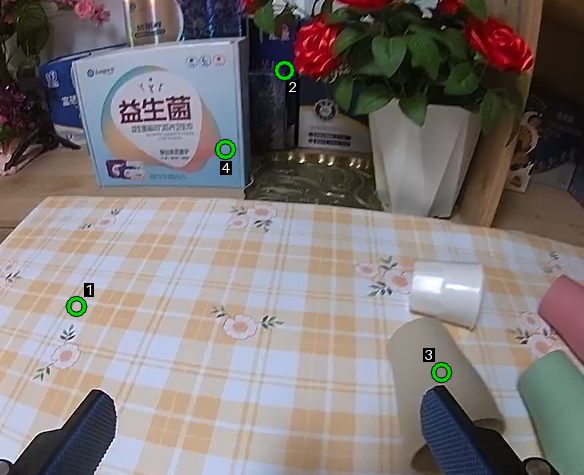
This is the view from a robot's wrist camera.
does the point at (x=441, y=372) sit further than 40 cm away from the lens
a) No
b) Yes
a)
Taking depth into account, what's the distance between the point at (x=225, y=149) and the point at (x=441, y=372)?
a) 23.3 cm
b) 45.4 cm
b)
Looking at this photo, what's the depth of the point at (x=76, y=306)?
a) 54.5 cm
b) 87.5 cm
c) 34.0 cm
c)
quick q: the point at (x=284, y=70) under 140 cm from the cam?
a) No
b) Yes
b)
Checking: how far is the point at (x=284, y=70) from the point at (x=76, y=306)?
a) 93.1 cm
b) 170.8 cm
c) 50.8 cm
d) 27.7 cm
c)
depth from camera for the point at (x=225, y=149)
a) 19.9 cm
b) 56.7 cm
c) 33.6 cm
b)
